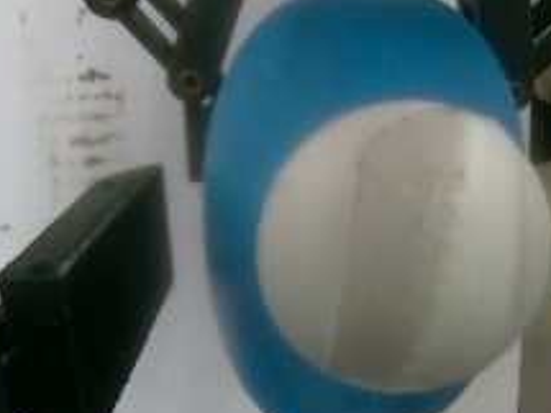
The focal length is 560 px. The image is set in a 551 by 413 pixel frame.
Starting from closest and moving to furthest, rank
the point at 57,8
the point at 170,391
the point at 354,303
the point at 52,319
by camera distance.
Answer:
the point at 354,303 → the point at 52,319 → the point at 57,8 → the point at 170,391

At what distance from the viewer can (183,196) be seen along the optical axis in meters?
0.30

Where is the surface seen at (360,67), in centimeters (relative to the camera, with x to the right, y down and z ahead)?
(0.9, -1.5, 5.9)

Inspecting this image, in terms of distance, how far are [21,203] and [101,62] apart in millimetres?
87

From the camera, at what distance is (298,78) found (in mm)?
74

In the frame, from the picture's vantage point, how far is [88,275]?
9.3 centimetres

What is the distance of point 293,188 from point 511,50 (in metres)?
0.06

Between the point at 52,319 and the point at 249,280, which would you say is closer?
the point at 249,280

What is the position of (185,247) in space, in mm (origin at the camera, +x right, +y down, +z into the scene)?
(-48, 22, 309)

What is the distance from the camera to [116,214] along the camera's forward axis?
10.3cm

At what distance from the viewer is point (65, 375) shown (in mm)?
90

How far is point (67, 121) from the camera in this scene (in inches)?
11.87

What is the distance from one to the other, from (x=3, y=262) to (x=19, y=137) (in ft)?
0.23

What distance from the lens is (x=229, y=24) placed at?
90mm

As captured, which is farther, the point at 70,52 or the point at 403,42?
the point at 70,52

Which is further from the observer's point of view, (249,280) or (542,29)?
(542,29)

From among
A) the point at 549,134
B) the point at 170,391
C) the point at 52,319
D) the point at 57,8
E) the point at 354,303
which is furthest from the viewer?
the point at 549,134

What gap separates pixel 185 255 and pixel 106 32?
126 millimetres

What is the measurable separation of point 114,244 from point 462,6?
75mm

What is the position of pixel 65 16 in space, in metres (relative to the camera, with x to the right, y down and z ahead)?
(-0.110, -0.100, 0.295)

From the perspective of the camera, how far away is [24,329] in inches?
3.44

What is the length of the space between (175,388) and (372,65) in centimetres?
29.1

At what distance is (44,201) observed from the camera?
0.31m
